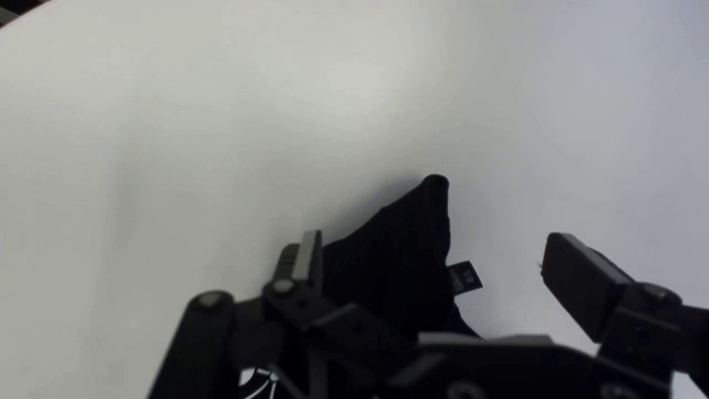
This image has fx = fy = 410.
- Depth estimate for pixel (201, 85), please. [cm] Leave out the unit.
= 23.2
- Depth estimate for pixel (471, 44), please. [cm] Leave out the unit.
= 22.2
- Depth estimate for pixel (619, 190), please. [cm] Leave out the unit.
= 22.3
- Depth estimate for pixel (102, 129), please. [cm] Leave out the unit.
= 23.7
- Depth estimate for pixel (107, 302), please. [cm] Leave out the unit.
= 24.5
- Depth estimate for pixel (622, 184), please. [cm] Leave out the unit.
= 22.3
